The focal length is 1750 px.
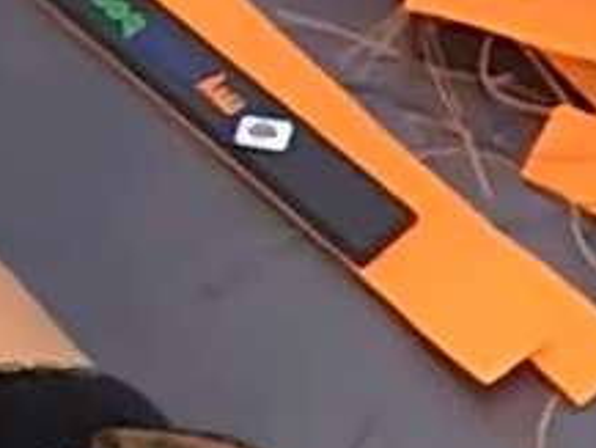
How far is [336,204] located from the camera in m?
0.392

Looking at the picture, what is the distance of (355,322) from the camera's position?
0.374 meters

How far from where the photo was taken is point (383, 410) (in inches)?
14.26

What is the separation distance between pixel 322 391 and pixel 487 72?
0.100m

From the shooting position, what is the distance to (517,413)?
0.363m

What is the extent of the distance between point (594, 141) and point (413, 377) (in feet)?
0.247

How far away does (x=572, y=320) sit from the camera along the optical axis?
367mm

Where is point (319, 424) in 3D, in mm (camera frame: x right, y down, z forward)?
(5, 41, 360)

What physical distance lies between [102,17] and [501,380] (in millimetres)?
137

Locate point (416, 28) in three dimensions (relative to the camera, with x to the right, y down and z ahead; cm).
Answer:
(2.8, -4.7, 41.8)

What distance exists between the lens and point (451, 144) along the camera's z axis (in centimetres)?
40.8

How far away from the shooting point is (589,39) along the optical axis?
39.8cm

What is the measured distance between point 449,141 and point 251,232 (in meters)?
0.054

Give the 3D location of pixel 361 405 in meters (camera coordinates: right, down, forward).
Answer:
(0.013, 0.038, 0.363)

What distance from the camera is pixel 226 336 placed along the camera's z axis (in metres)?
0.371

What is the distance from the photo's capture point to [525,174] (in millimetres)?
402

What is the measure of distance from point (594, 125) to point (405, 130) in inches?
1.75
